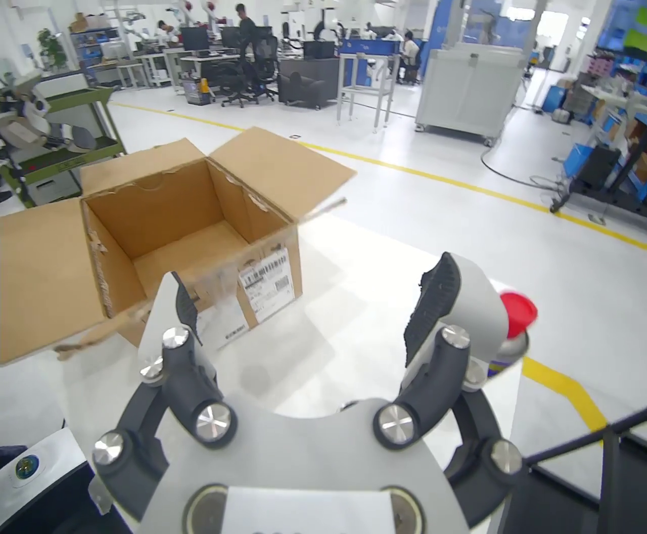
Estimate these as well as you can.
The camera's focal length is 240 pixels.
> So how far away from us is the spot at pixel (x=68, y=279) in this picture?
Approximately 0.259 meters
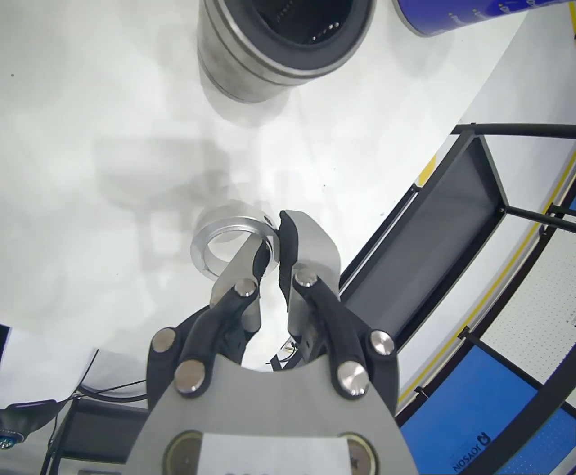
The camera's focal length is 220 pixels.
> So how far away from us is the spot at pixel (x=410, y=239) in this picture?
Approximately 0.533 meters
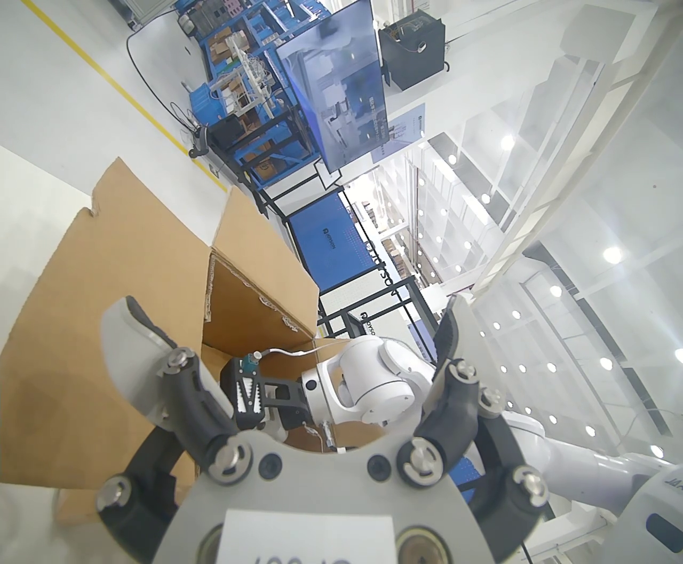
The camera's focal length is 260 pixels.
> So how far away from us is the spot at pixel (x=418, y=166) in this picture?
Approximately 6.360 meters
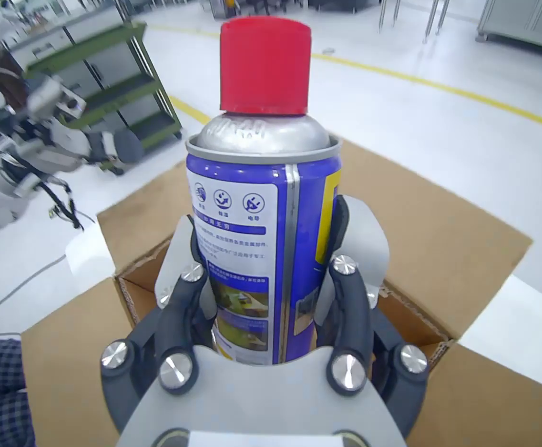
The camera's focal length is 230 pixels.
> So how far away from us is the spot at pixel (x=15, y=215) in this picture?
Approximately 0.302 meters
